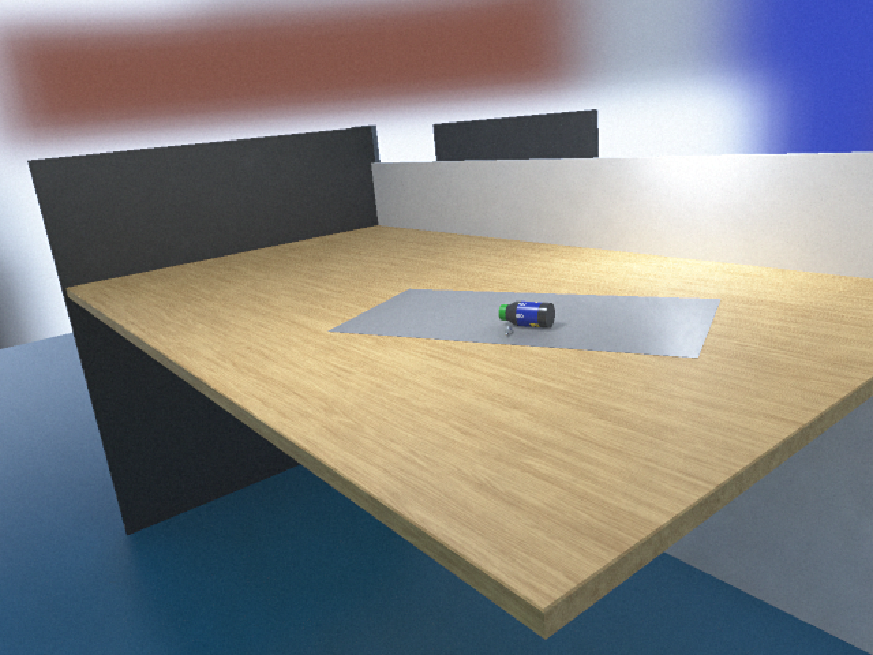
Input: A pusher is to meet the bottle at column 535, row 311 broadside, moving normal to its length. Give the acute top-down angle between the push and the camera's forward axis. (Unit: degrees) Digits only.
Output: 31
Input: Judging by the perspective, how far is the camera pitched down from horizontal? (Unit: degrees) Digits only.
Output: 17
